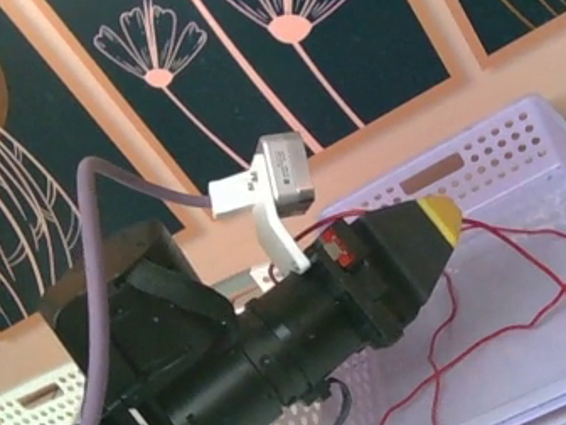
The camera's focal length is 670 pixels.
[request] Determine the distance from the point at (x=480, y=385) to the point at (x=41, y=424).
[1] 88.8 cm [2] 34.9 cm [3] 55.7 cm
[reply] 3
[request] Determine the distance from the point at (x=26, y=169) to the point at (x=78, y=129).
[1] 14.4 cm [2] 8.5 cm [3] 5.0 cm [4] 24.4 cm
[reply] 2
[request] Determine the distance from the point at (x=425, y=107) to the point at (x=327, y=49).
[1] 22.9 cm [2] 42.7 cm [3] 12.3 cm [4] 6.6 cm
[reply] 3
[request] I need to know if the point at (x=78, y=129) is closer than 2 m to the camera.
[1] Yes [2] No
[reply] 1
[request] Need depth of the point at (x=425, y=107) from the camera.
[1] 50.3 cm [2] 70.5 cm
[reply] 2
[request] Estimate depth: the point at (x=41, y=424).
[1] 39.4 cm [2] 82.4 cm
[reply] 2
